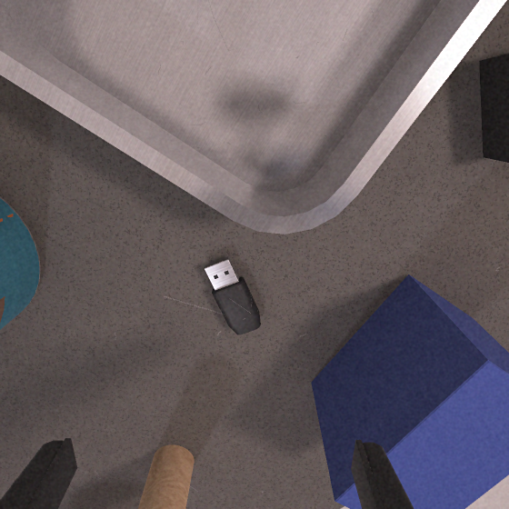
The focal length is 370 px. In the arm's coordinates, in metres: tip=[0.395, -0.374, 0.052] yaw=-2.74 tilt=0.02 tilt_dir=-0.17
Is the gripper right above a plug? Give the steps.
Plug: at (233, 296)
Going straight down, the gripper lands at: (234, 293)
Gap right in the picture ≈ -0.001 m
Gap up in the picture ≈ -0.002 m
Picture right, in the arm's axes = (cos(yaw), sin(yaw)) = (cos(-2.74), sin(-2.74)) = (-0.920, -0.391)
Picture up, in the arm's axes = (-sin(yaw), cos(yaw)) = (0.391, -0.920)
Move = gap right × picture right + gap up × picture up = -0.001 × (-0.920, -0.391) + (-0.002) × (0.391, -0.920) = (0.000, 0.002) m
Target = tip + move = (0.395, -0.374) + (0.000, 0.002) = (0.395, -0.372) m
Distance to move = √(0.000² + 0.002²) = 0.002 m
Lined up (within 0.02 m)? 0.002 < 0.02, so yes
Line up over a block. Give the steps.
Block: at (418, 401)
Going straight down, the gripper lands at: (234, 293)
Gap right in the picture ≈ 0.065 m
Gap up in the picture ≈ -0.015 m
Picture right, in the arm's axes = (cos(yaw), sin(yaw)) = (cos(-2.74), sin(-2.74)) = (-0.920, -0.391)
Picture up, in the arm's axes = (-sin(yaw), cos(yaw)) = (0.391, -0.920)
Move = gap right × picture right + gap up × picture up = 0.065 × (-0.920, -0.391) + (-0.015) × (0.391, -0.920) = (-0.066, -0.012) m
Target = tip + move = (0.395, -0.374) + (-0.066, -0.012) = (0.329, -0.386) m
Distance to move = √((-0.066)² + (-0.012)²) = 0.067 m
Lined up already (within 0.02 m)? 0.067 ≥ 0.02, so no
